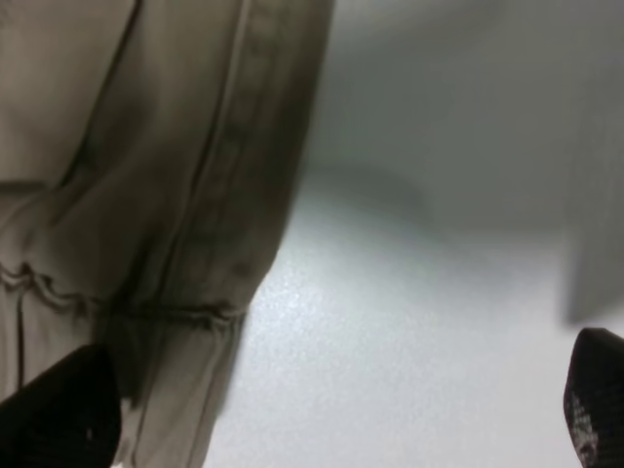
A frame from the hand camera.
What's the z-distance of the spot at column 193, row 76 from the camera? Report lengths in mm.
108

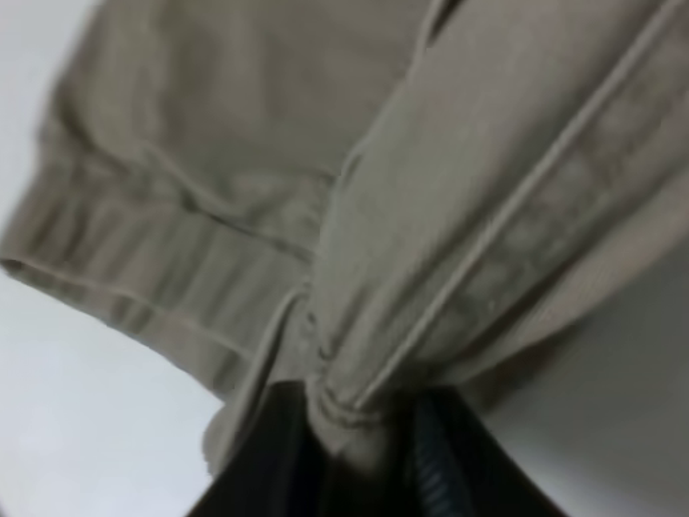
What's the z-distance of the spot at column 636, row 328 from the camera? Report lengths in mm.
253

